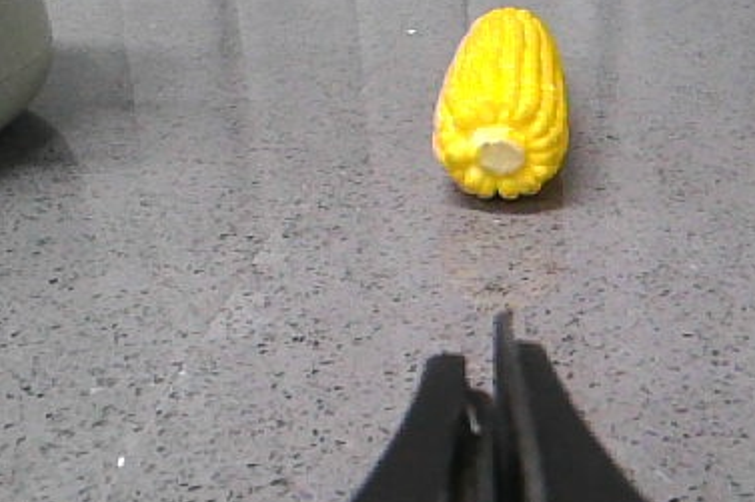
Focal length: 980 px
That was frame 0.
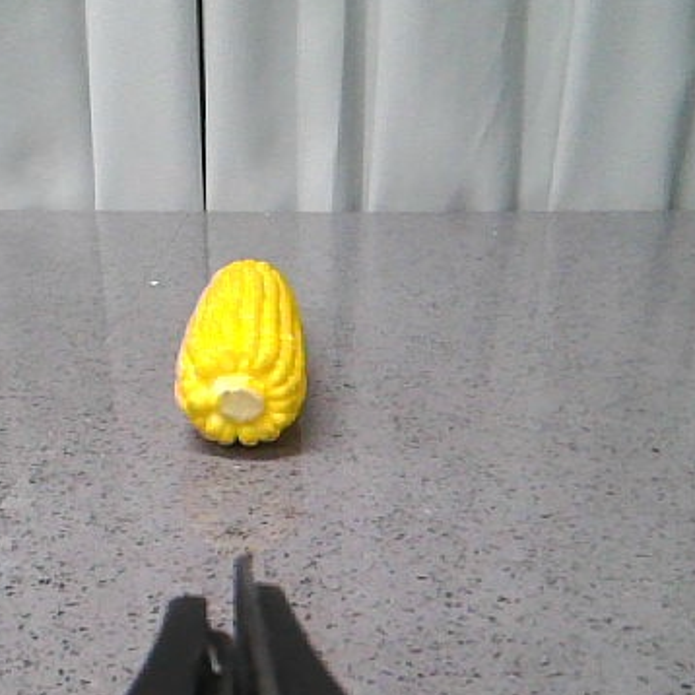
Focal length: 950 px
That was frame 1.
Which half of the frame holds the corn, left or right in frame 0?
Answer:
right
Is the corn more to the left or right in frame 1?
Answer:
left
